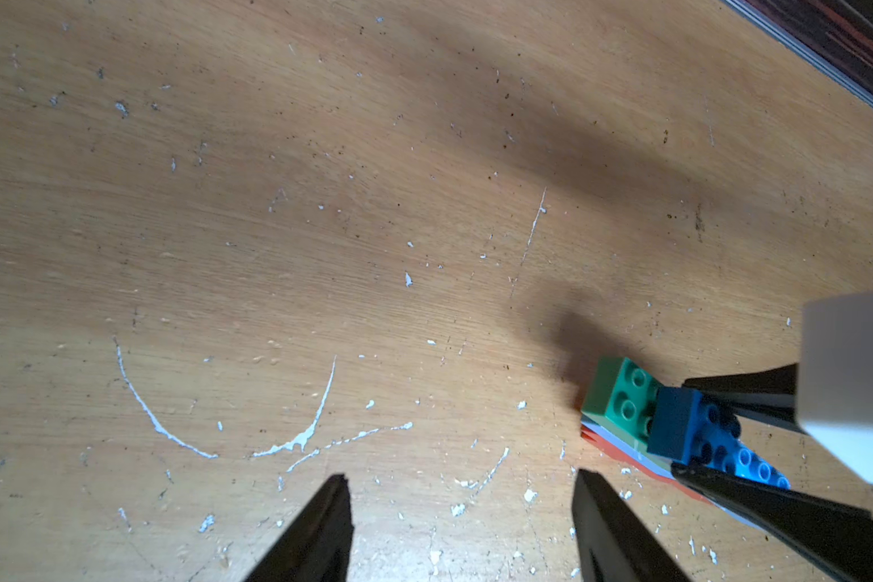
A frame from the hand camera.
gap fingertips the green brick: 141 millimeters
